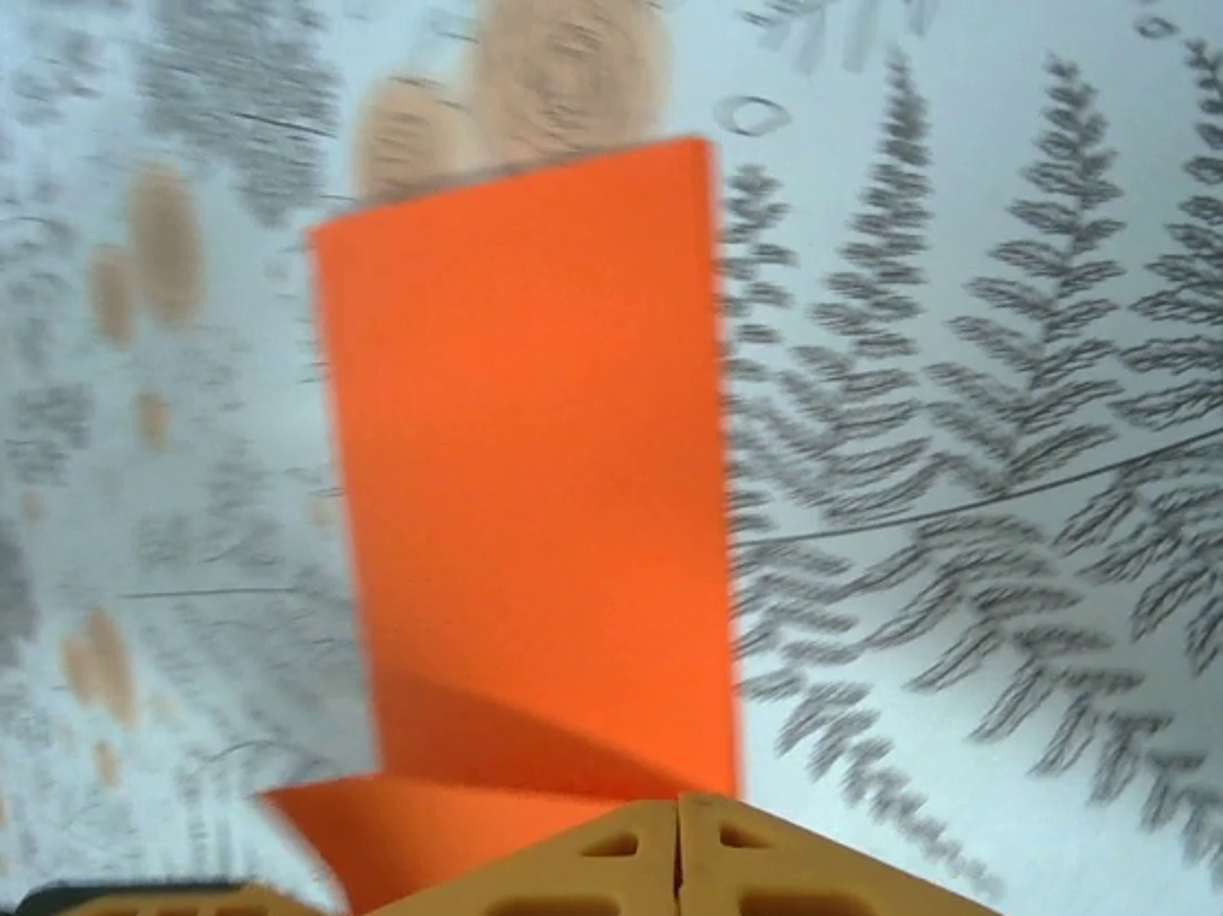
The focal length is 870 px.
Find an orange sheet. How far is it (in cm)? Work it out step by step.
Pixel: (523, 341)
Endpoints: (510, 178), (558, 791)
Span in the image = √((558 - 510)² + (791 - 178)²) = 615 px
True span ≈ 10.8 cm
Distance = focal length · true span / span in the image = 870 · 10.8 / 615 = 15.3 cm
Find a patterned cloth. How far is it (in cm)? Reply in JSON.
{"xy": [1050, 273], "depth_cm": 9.3}
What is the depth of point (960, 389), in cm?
10.2
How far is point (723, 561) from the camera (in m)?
0.128
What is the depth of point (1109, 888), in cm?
10.2
